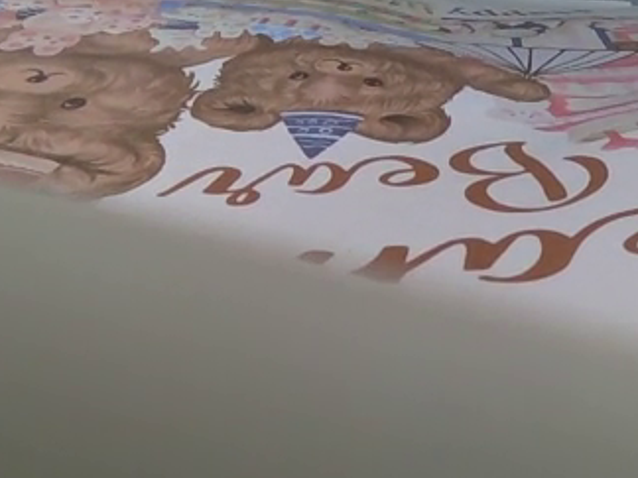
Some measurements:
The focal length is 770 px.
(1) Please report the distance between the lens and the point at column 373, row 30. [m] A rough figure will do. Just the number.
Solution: 0.17
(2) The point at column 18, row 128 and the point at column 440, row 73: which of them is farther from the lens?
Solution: point at column 440, row 73
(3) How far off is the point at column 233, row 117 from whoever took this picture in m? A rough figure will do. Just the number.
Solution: 0.12
